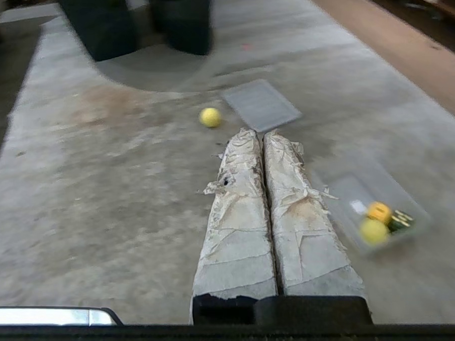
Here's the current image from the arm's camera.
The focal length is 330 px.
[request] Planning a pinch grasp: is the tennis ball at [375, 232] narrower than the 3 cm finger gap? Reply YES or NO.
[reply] NO
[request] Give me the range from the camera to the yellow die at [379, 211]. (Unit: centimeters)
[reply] about 78.6 cm
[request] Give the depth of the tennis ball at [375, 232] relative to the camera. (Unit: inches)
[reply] about 29.4 in
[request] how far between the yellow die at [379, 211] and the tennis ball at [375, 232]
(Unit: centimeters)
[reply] about 6.4 cm
